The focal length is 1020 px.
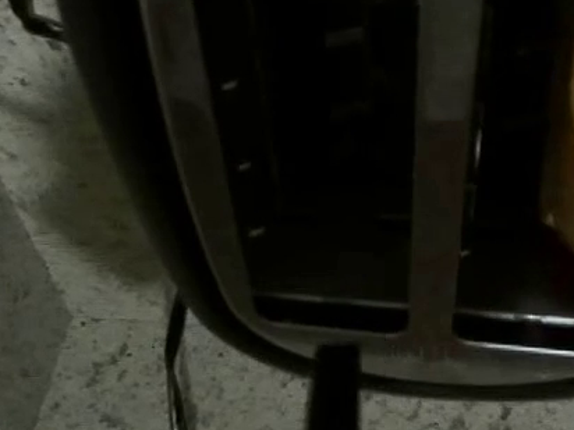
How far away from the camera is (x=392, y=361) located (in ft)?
0.93

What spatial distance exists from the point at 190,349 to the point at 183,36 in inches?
19.19

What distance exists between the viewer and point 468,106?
0.659ft

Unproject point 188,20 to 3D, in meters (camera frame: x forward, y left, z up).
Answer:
(0.200, 0.018, 0.037)

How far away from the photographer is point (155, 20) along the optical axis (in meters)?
0.20

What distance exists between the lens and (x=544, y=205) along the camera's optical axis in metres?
0.23

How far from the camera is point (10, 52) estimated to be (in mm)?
507

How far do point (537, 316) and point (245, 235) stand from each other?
0.255ft

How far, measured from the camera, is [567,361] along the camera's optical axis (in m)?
0.26

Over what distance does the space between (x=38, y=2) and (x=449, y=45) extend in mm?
321

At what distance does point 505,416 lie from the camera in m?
0.61

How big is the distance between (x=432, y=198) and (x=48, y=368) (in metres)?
0.50

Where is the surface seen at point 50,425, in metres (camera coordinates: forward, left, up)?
(0.655, 0.149, -0.134)

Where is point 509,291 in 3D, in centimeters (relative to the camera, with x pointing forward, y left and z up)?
(25.6, -5.7, -2.0)

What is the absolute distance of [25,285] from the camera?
25.24 inches

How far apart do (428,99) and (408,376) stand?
4.29 inches

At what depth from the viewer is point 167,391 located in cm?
65.1
